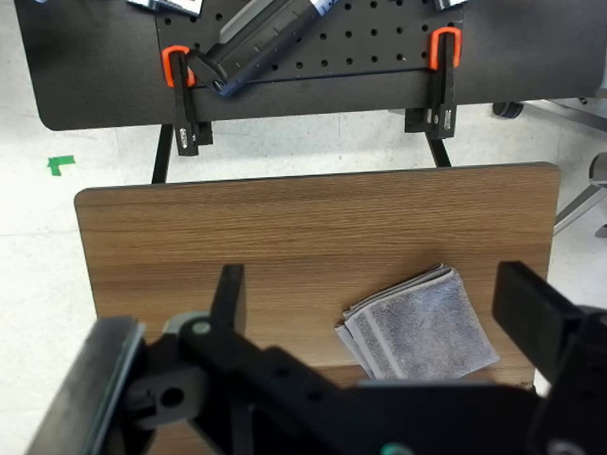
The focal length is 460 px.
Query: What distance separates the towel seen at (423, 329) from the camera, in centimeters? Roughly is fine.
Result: 67 cm
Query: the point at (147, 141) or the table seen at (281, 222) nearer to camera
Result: the table seen at (281, 222)
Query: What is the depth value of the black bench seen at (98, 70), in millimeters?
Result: 498 mm
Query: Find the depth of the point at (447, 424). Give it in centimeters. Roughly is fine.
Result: 9 cm
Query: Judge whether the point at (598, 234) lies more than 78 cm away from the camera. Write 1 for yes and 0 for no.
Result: 1
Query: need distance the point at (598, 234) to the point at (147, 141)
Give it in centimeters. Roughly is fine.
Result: 113 cm
